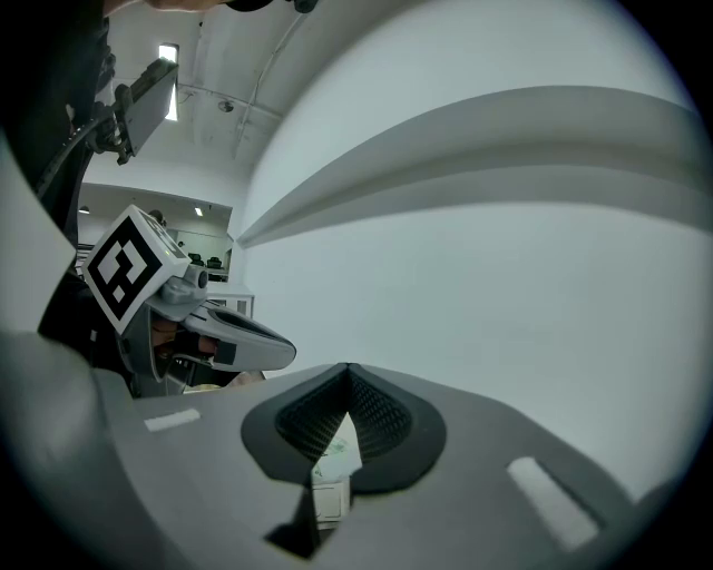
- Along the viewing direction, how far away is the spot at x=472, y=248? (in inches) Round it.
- Looks like 13 in.
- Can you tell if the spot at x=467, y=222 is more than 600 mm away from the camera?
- no
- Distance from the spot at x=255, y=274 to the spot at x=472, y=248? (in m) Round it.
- Estimated: 2.04 m.
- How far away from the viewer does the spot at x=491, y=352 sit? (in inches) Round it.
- Looks like 11 in.
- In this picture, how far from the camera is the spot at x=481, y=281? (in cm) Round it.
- Close to 31 cm.
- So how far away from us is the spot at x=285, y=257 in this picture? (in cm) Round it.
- Depth: 115 cm.
